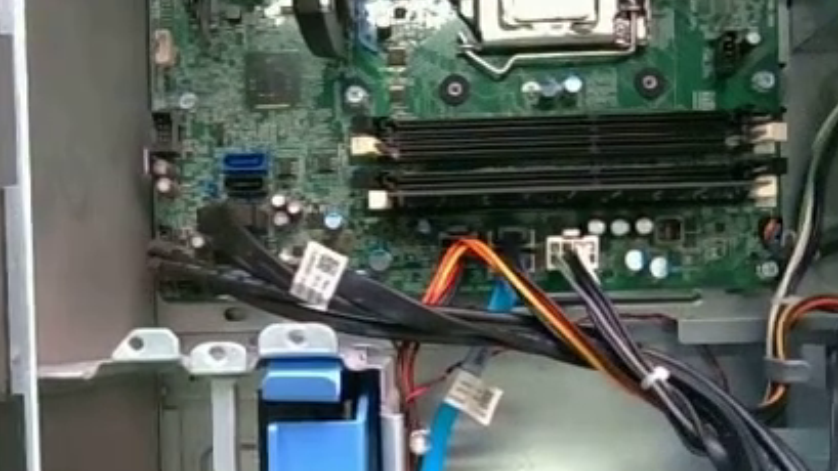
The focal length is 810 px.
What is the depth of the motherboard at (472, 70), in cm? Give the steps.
Real span ≈ 24.4 cm
Endpoints: (152, 70), (779, 70)
Span in the image = 779 - 152 = 627 px
Depth = focal length * real span / span in the image = 810 * 24.4 / 627 = 31.5 cm
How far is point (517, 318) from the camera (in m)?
0.272
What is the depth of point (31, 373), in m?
0.172
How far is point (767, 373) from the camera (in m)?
0.294
